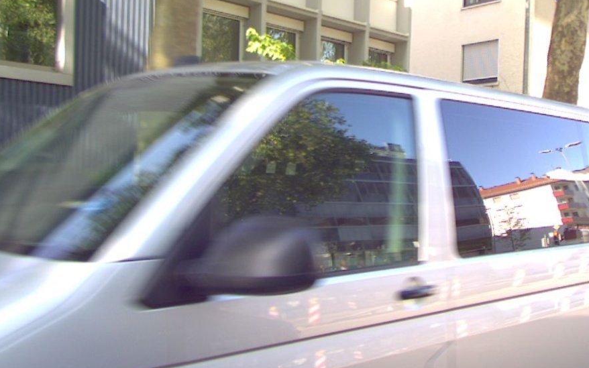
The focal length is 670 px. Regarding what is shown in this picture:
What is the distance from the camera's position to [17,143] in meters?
2.88

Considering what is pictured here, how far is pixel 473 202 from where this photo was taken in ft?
7.68

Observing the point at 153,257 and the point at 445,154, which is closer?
the point at 445,154

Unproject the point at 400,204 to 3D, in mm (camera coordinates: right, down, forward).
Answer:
(383, 73, 2427)

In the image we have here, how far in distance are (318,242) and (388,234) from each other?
334 mm

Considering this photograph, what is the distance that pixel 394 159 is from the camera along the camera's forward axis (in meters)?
2.49

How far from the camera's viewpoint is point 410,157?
8.08 feet

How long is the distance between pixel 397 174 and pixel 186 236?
145 cm

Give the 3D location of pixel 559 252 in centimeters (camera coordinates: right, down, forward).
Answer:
(114, 29, 289)

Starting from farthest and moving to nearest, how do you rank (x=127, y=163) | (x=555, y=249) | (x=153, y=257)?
1. (x=153, y=257)
2. (x=555, y=249)
3. (x=127, y=163)

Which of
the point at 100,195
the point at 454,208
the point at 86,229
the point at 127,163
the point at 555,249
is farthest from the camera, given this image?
the point at 555,249

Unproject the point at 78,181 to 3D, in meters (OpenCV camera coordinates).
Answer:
(-0.61, -0.01, 1.86)

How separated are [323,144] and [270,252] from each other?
3.32 feet

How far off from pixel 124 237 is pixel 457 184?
1.81 metres

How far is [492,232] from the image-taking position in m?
2.59

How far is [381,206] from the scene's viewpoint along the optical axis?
2571mm

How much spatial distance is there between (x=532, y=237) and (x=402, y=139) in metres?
0.65

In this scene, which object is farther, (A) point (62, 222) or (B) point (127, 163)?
(B) point (127, 163)

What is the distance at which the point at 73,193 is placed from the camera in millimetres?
1852

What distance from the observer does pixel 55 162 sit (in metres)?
2.01

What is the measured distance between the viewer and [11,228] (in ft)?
5.93

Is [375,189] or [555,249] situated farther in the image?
[555,249]

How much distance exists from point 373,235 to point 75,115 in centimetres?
130
